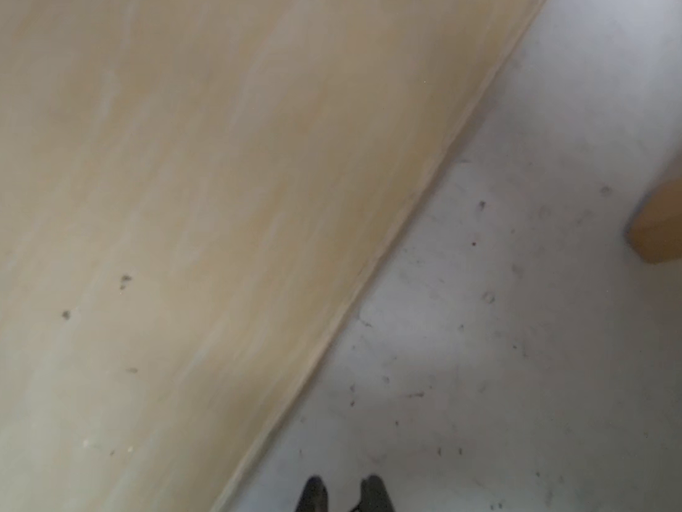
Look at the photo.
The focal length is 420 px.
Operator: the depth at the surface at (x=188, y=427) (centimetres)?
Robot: 10.4 cm or so.
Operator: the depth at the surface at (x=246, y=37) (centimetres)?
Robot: 10.3 cm or so.
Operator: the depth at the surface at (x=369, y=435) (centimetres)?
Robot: 11.4 cm or so.
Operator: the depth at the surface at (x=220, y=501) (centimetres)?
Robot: 10.6 cm or so.
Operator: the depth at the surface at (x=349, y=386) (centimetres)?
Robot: 11.3 cm or so.
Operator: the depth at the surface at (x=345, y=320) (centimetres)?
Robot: 11.3 cm or so.
